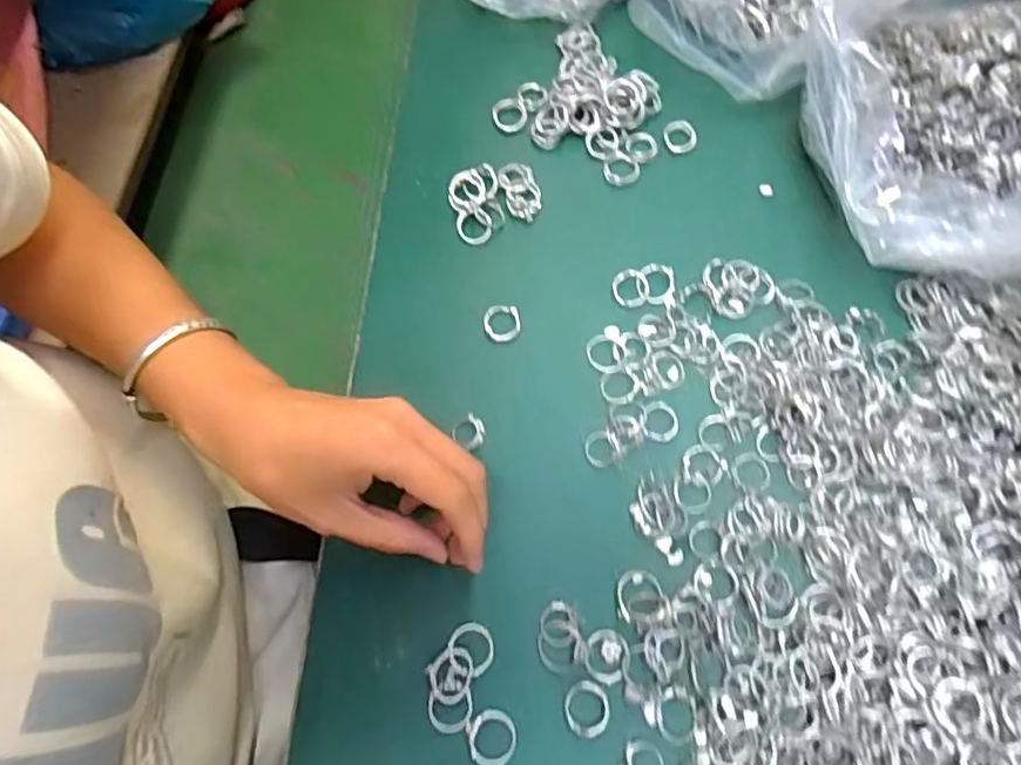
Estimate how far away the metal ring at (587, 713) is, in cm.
30.7
